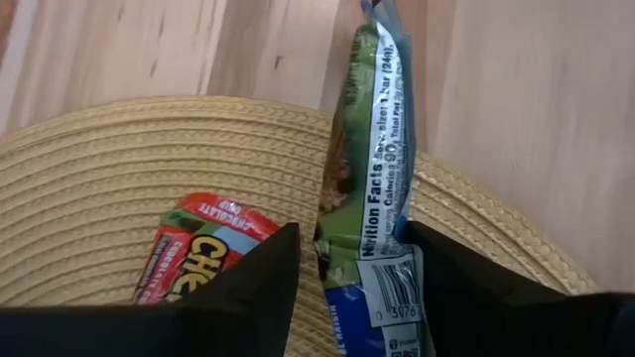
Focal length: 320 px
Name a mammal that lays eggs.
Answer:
the platypus
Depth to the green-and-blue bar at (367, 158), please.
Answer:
8.9 cm
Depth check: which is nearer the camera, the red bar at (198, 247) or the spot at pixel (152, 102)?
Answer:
The red bar at (198, 247)
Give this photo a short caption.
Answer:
Two wrapped snacks and a dark gripper
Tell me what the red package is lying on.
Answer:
a round woven placemat
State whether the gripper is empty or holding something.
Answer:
The gripper is holding something.
